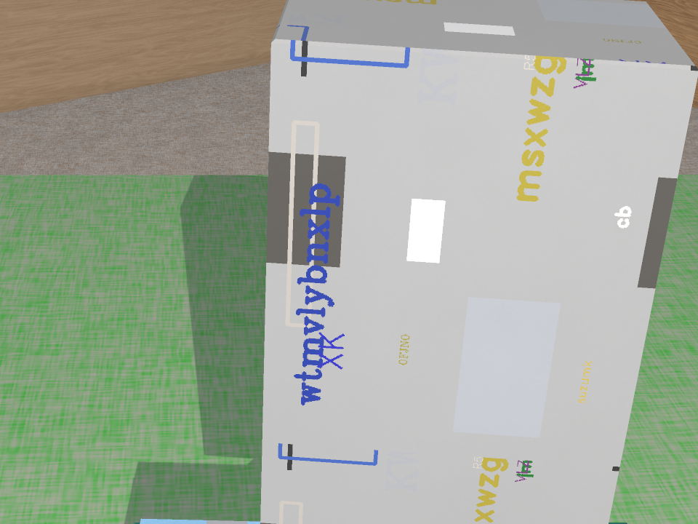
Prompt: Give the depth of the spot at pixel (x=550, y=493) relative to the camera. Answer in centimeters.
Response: 32.0

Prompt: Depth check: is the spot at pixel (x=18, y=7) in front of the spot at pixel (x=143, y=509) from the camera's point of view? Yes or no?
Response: No

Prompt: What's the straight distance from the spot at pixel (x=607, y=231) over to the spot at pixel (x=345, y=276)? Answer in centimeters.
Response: 6.7

